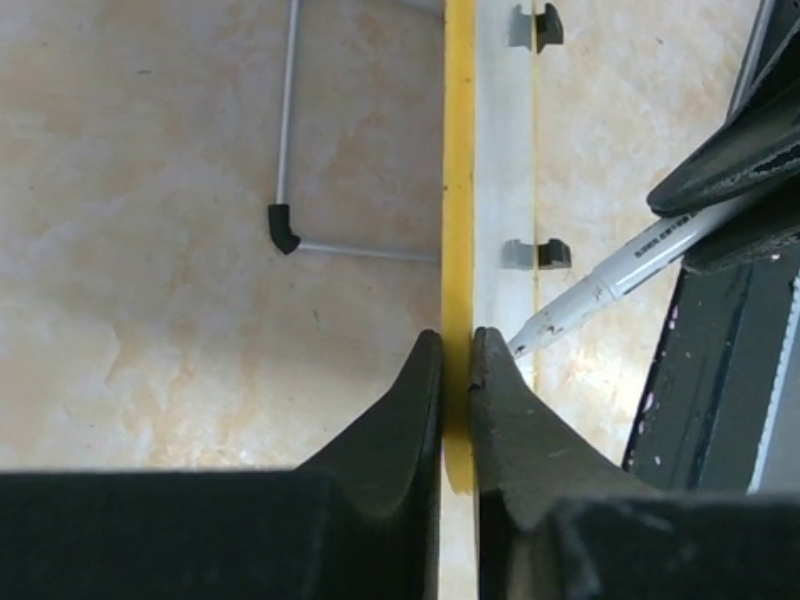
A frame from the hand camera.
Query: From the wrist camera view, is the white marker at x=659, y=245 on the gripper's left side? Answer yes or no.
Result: no
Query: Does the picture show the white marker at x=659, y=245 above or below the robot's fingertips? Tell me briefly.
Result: The white marker at x=659, y=245 appears above the robot's fingertips in the picture.
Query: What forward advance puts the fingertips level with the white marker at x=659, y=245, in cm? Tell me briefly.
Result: The approach-axis offset between the TCP and the white marker at x=659, y=245 is 3 centimeters.
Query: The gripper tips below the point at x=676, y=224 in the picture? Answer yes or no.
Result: Yes.
